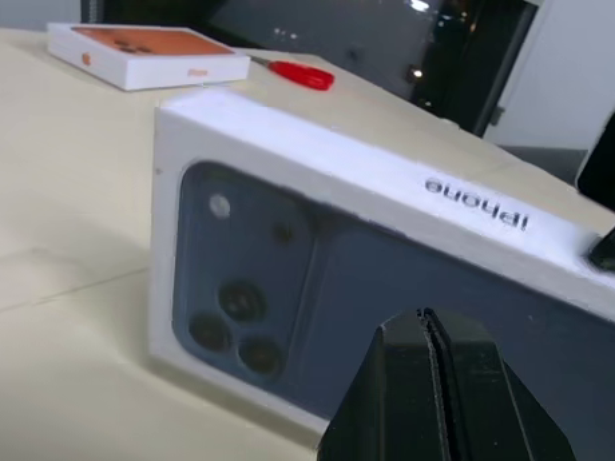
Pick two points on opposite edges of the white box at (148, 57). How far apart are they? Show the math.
Physical size ≈ 20.2 cm
Edge pixels: (54, 55), (249, 61)
Apparent size = sqrt((249 - 54)^2 + (61 - 55)^2) = 195 px
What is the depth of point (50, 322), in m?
0.214
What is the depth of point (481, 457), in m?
0.060
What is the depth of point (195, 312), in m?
0.181
